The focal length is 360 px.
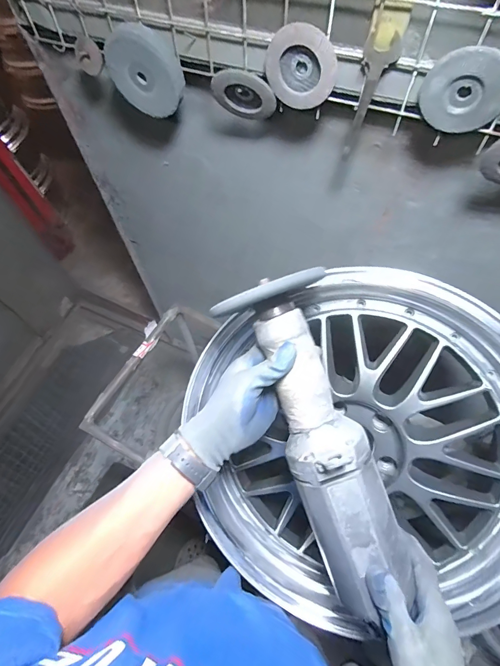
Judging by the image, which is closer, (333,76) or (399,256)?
(333,76)

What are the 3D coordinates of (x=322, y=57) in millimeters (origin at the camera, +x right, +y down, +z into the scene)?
(89, -340, 446)

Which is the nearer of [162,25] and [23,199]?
[162,25]

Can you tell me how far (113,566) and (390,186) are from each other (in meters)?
0.648

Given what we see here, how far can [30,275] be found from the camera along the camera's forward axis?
1363 millimetres

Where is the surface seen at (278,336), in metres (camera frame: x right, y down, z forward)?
(0.033, 0.004, 0.416)

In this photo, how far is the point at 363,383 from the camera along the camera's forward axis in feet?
1.684

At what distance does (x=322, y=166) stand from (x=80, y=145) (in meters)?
0.532

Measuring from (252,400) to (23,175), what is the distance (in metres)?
1.285

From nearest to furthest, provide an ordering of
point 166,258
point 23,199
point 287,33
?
point 287,33, point 166,258, point 23,199

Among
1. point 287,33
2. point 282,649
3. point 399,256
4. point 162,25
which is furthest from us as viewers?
point 399,256

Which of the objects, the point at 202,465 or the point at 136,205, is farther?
the point at 136,205

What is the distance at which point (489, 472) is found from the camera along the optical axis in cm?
48.6

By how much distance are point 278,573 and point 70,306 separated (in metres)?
1.366

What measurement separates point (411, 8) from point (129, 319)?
4.755 feet

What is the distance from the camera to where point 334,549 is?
0.395m

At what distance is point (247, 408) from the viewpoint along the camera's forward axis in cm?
39.2

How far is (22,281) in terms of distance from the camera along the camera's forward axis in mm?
1350

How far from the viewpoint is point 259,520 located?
1.945 ft

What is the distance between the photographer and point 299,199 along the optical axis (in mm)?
703

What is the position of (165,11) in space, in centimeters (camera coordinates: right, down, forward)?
(-11.6, -44.1, 49.8)

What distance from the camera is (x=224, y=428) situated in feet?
1.285

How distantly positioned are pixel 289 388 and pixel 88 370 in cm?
129.9
